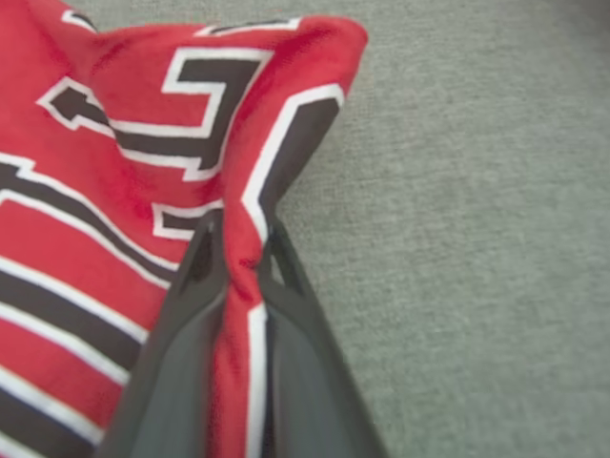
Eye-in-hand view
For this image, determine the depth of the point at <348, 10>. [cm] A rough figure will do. 16 cm
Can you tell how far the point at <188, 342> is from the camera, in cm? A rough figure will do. 7 cm
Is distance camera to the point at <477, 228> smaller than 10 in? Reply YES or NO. YES
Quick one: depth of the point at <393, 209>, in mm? 125 mm
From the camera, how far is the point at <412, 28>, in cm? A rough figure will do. 16 cm
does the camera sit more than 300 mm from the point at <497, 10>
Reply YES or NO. NO
